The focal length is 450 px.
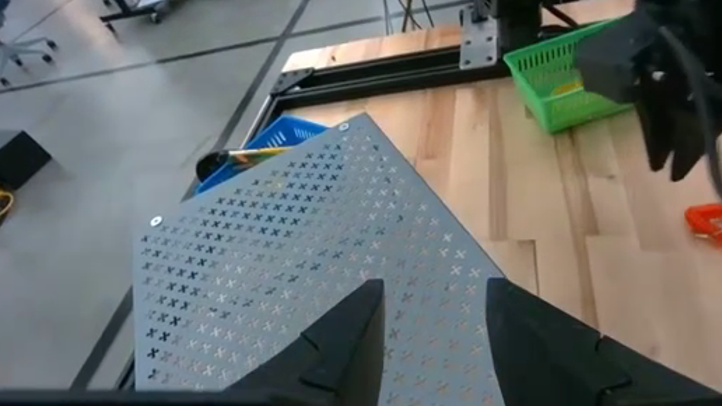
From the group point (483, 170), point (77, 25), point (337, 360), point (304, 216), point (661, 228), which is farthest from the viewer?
point (77, 25)

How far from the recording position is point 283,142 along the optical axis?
579mm

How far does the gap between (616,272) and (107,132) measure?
3332 millimetres

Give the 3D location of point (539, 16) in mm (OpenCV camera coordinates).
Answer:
(219, -229, 543)

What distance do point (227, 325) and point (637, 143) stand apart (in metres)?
0.425

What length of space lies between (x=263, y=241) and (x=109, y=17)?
5.447m

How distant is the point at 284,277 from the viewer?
27.8 centimetres

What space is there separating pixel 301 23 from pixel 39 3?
154.12 inches

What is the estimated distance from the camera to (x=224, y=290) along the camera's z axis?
0.936 ft

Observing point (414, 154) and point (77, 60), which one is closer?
point (414, 154)

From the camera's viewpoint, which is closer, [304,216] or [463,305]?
[463,305]

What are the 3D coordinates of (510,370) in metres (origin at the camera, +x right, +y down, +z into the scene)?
(0.030, 0.033, 0.087)

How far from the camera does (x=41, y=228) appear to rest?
252.9 cm

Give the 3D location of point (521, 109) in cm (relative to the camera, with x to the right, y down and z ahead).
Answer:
(19.4, -11.3, 53.8)

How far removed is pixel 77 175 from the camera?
2804 millimetres

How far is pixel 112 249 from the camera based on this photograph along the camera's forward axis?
2.205 metres

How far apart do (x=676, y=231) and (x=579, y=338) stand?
37.9cm

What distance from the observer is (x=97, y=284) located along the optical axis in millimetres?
2073

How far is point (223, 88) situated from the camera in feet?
9.803

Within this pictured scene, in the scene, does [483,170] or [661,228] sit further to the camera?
[483,170]

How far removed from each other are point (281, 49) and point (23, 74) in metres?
2.902

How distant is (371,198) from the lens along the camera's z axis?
0.989 ft

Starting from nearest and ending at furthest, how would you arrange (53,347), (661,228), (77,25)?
(661,228)
(53,347)
(77,25)
